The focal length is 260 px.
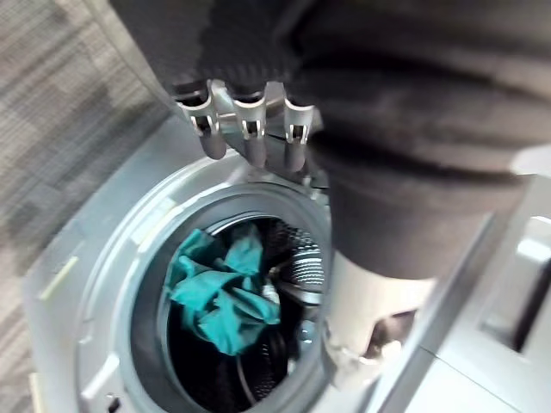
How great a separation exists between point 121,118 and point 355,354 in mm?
658

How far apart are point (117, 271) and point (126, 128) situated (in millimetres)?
328

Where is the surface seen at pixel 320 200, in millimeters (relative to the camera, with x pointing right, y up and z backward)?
(49, 16, -339)

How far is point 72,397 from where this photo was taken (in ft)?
1.067

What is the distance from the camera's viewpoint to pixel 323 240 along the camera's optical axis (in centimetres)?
31.8

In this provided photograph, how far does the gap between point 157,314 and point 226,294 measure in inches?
5.10

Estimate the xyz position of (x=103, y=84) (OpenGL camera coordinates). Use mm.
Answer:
(-360, 258, -522)

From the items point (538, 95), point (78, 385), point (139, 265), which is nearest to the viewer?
point (538, 95)

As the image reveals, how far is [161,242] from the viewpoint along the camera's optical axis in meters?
0.444

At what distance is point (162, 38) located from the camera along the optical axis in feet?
0.201

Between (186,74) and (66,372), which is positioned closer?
(186,74)

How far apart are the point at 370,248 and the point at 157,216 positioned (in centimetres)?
46.5

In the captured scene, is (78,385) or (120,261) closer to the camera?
(78,385)

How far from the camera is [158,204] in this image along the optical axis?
0.463m

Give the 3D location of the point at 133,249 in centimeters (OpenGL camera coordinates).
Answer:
(-25.6, -6.1, -44.4)

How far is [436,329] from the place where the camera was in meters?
0.209

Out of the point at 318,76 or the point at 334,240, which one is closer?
the point at 318,76

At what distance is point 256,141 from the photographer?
0.162 metres

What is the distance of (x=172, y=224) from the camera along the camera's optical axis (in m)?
0.451

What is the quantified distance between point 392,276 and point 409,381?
196mm

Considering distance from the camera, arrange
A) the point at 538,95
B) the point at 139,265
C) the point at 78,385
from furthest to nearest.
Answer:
the point at 139,265 → the point at 78,385 → the point at 538,95

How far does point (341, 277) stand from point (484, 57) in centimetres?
5.6

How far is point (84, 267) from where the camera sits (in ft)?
1.450
